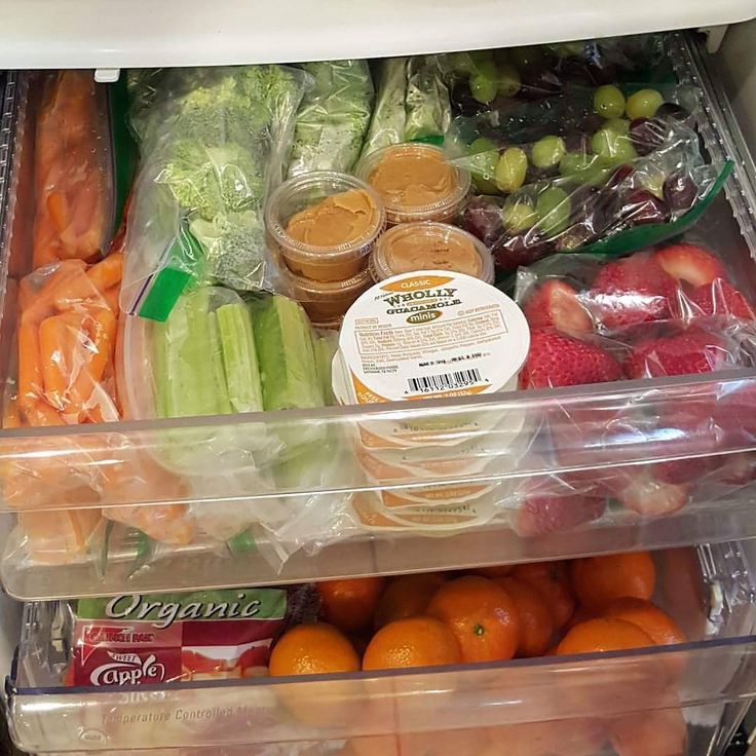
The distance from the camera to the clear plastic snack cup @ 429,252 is 84.9cm.
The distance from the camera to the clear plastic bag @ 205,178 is 85.6cm.
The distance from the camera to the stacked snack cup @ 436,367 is 77.1cm.
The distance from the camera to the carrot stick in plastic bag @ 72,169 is 89.3cm.
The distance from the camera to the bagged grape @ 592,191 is 87.3cm.
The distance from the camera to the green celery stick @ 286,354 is 81.0cm.
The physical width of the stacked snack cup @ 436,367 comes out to 9.7cm.
